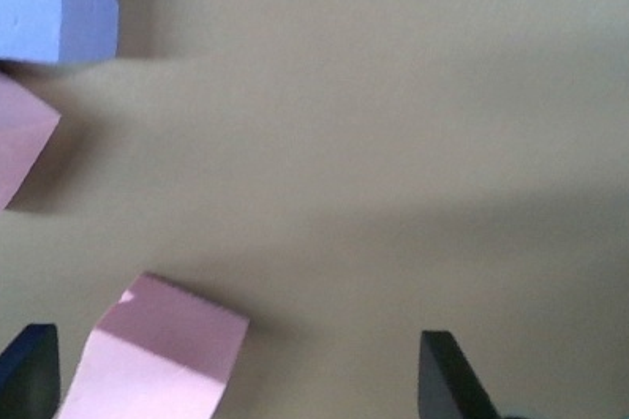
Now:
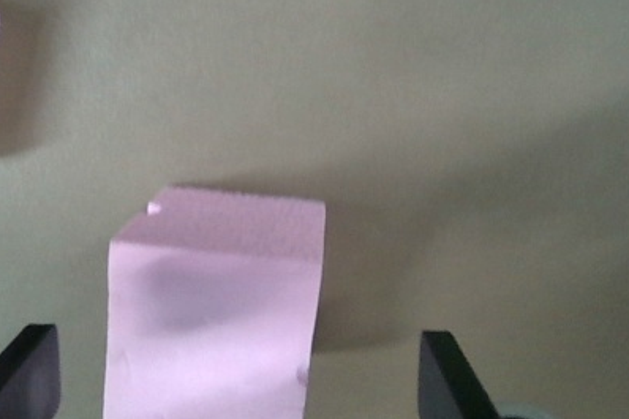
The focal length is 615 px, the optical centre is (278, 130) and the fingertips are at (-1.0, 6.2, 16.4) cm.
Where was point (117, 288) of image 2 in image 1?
[88, 358]
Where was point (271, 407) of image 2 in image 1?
out of view
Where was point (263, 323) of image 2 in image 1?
[177, 405]
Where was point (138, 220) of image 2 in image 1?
[115, 307]
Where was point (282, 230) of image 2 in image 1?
[210, 341]
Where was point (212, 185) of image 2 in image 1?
[173, 282]
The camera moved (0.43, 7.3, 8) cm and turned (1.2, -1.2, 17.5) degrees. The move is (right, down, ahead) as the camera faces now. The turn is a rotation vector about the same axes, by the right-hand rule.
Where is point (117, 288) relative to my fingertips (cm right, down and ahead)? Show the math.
Same point in image 1: (88, 358)
Lens distortion: small
Without the rotation = (88, 358) rotated by (-1.2, 1.2, -17.5) degrees = (180, 416)
Parallax in y = 416 − 288 = 128 px
Pixels from centre = 416 − 130 = 286 px
Depth = (focal length × move down − pixels from centre × move ahead) ÷ parallax = (615 × 7.3 − 286 × 8) ÷ 128 = (4489.5 − 2288) ÷ 128 = 2201.5 ÷ 128 = 17.2 cm
Right of the camera = (x − centre x) × depth ÷ focal length = (117 − 278) × 17.2 ÷ 615 = -4.5 cm
Down from the camera = (y − centre y) × depth ÷ focal length = (288 − 130) × 17.2 ÷ 615 = 4.4 cm
From the fingertips = (right, down, depth) − fingertips = (-4.5, 4.4, 17.2) − (-1.0, 6.2, 16.4) = (-3.5, -1.8, 0.8) cm
Would the fingertips close on that exact spot? maybe
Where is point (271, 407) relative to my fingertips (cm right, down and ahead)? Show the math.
Same point in image 1: out of view, so can't triangulate
Depth ≈ 17.1 cm
Right of the camera = (x − centre x) × depth ÷ focal length = (271 − 278) × 17.1 ÷ 615 = -0.2 cm
Down from the camera = (y − centre y) × depth ÷ focal length = (407 − 130) × 17.1 ÷ 615 = 7.7 cm
From the fingertips = (right, down, depth) − fingertips = (-0.2, 7.7, 17.1) − (-1.0, 6.2, 16.4) = (0.8, 1.5, 0.7) cm
Would the fingertips close on that exact spot? maybe
